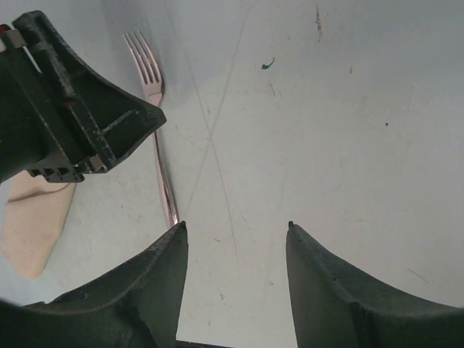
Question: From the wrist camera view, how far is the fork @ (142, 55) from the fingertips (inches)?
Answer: 9.2 inches

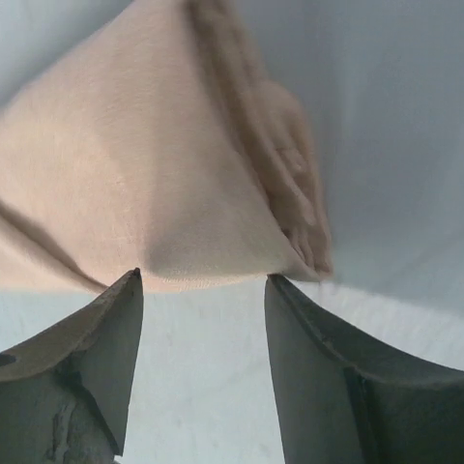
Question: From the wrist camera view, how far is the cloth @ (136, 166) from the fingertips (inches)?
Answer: 1.9 inches

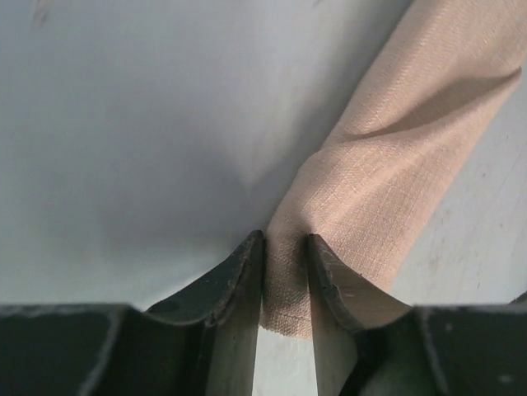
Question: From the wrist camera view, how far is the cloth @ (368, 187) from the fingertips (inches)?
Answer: 1.8 inches

